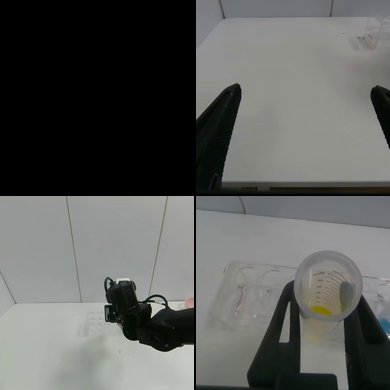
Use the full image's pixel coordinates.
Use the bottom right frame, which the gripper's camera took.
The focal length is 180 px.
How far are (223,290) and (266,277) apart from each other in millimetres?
79

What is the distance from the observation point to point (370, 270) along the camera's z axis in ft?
1.04

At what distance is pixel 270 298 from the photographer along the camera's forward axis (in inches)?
11.76

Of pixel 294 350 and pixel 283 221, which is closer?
pixel 294 350

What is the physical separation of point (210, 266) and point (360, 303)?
0.33 m

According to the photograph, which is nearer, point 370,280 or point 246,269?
point 370,280

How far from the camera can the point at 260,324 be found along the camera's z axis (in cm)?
28.4

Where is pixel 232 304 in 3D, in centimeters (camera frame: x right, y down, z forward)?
(-10.1, 1.9, 30.8)

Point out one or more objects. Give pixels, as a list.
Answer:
- clear rack (249, 298)

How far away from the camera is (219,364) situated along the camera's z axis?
261 millimetres

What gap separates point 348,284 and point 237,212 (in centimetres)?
38.9

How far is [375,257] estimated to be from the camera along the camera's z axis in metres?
0.33

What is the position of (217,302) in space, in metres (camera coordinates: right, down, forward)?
(-0.128, 0.017, 0.311)

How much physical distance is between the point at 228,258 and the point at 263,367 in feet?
1.06

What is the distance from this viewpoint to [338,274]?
0.358 feet

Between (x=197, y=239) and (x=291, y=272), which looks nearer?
(x=291, y=272)

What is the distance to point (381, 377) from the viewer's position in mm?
63

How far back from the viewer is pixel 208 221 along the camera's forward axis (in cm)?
41.2
